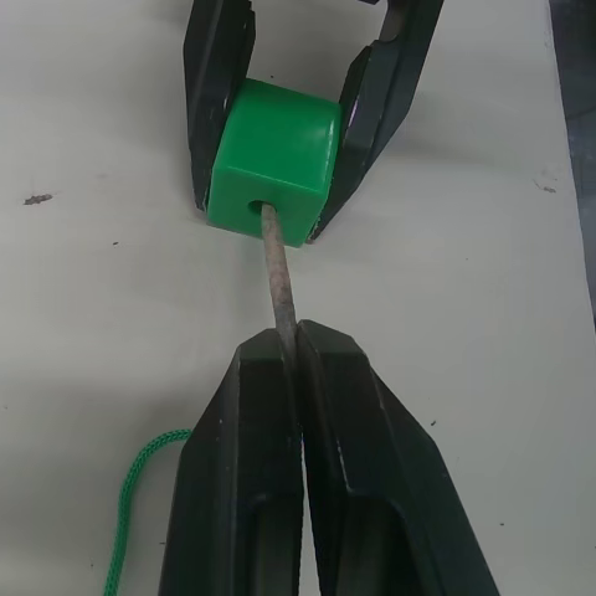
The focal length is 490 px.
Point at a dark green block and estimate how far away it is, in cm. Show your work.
Pixel: (271, 160)
Edges: (218, 148), (331, 178)
Size in pixels = √((331 - 218)² + (178 - 148)²) = 117 px
Real size ≈ 2.8 cm
Distance = focal length × real size / size in pixels = 490 × 2.8 / 117 = 11.7 cm
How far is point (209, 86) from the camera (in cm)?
11.8
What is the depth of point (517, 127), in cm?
16.6
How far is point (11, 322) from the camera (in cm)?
12.3
